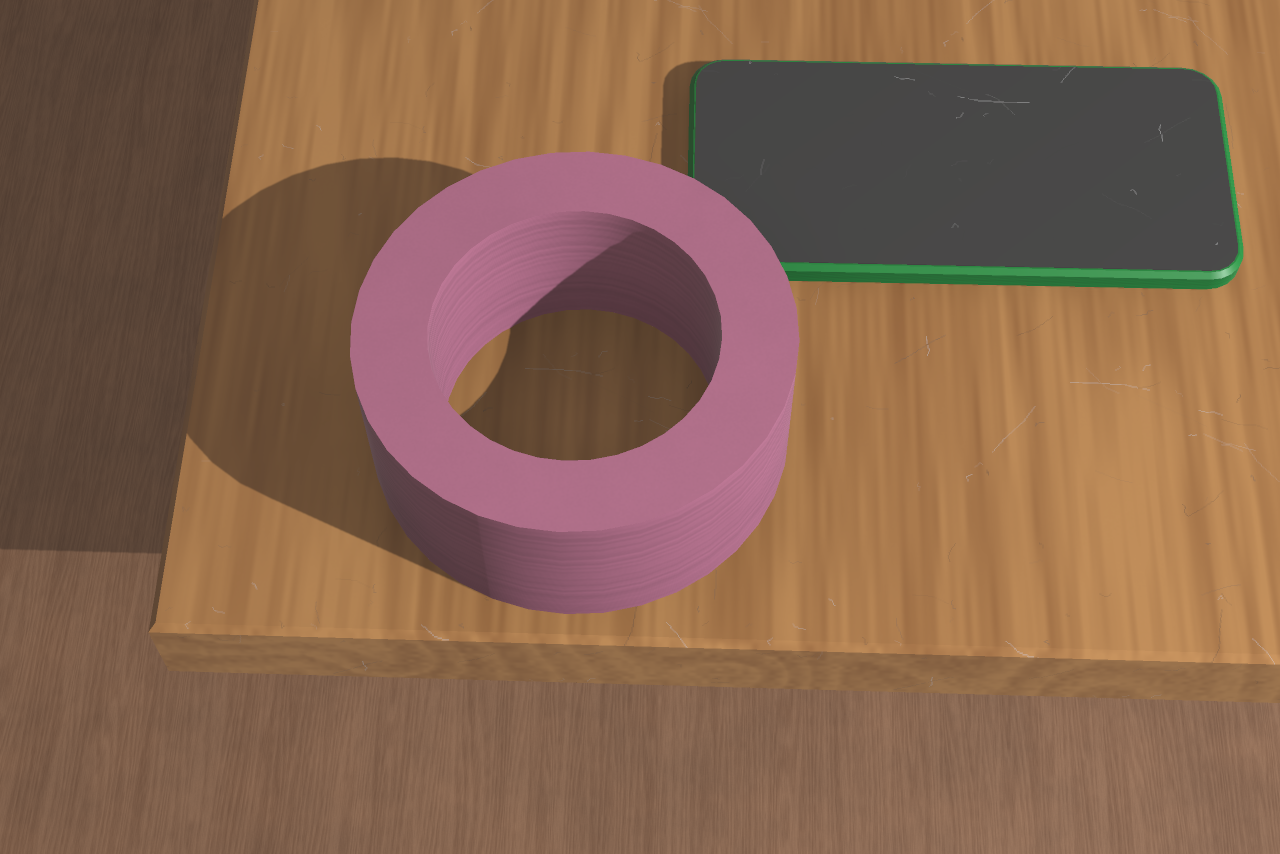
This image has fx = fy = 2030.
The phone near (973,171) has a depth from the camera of 0.60 m.
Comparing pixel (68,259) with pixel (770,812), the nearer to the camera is pixel (770,812).
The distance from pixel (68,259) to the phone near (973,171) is 0.99 m.
